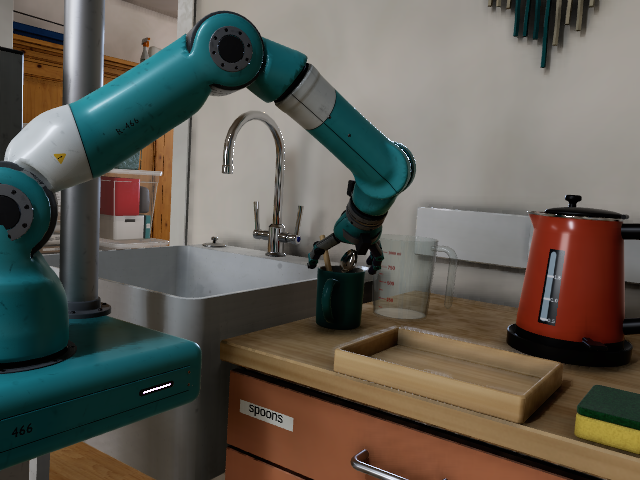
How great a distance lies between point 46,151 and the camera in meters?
0.60

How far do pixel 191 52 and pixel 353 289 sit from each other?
1.514 ft

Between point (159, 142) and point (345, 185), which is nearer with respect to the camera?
point (345, 185)

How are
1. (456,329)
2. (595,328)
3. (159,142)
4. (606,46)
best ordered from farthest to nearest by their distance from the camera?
1. (159,142)
2. (606,46)
3. (456,329)
4. (595,328)

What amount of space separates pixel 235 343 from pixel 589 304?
0.51 m

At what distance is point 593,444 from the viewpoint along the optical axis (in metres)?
0.58

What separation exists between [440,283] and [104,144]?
901 millimetres

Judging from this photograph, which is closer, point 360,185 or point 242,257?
point 360,185

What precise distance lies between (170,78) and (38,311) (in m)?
0.28

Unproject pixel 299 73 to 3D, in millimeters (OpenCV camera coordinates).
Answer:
(-25, -199, 708)

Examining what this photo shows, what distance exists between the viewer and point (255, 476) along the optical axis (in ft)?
2.84

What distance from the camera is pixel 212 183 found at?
1.75 meters

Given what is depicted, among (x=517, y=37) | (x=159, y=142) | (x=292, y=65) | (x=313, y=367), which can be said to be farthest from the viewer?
(x=159, y=142)

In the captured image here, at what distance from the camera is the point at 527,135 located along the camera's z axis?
1221 millimetres

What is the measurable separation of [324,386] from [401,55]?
0.90 meters

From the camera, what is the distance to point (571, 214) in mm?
859

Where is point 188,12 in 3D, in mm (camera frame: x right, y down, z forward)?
(-392, -678, 1763)

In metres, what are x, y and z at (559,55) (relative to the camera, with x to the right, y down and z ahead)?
(0.477, -0.368, 1.178)

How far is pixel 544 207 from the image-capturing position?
47.54 inches

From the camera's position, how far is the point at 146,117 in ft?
2.11

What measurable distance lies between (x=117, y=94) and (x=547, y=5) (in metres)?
0.90

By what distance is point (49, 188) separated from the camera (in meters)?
0.61
